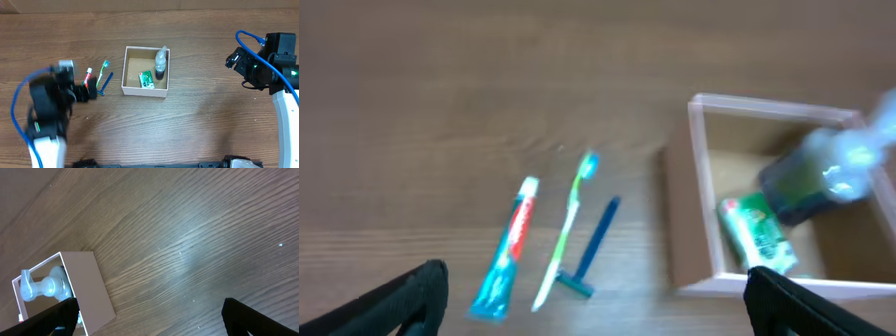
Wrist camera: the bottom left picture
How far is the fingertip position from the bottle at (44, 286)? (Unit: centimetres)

28.8 centimetres

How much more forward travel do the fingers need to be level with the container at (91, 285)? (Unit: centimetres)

22.2 centimetres

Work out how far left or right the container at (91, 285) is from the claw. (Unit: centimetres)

Left by 13.7 centimetres

